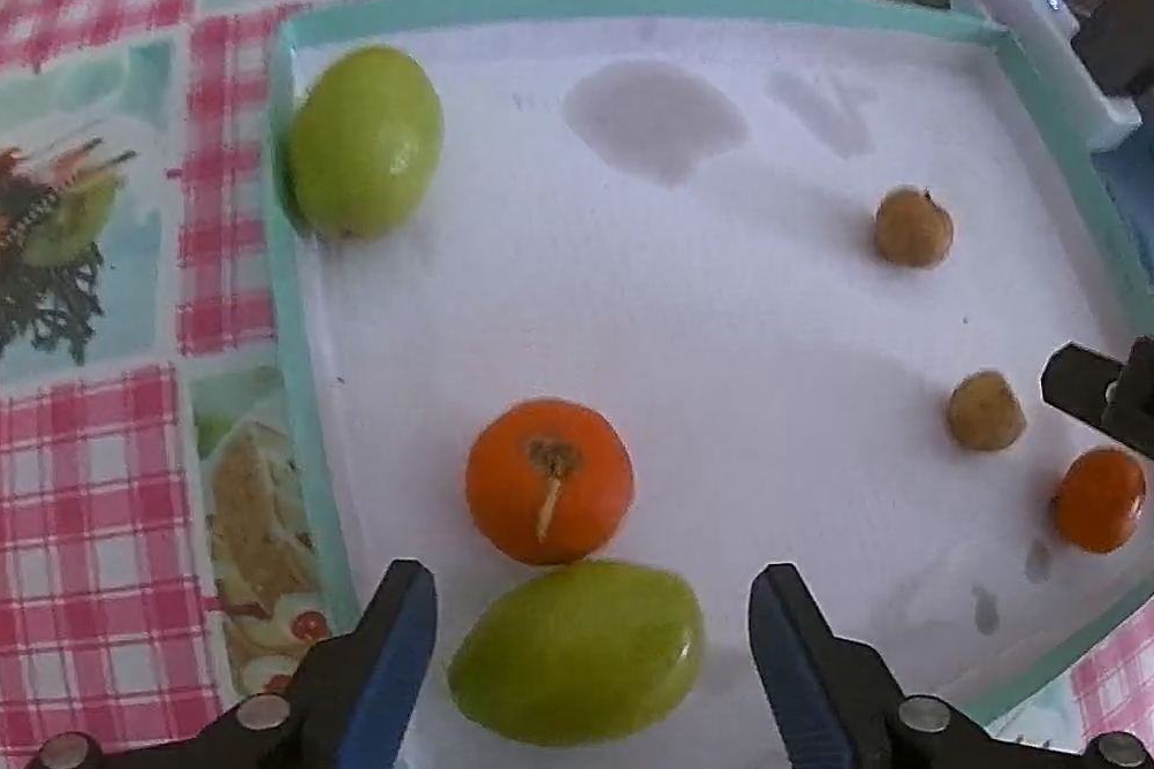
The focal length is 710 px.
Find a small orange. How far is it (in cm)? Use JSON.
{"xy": [551, 485], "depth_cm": 13.7}
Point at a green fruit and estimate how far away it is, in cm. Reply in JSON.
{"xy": [589, 652], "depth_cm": 12.7}
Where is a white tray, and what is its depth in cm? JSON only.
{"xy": [775, 375], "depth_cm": 19.1}
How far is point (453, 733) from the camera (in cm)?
14.5
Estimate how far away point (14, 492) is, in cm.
13.8
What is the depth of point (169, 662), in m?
0.137
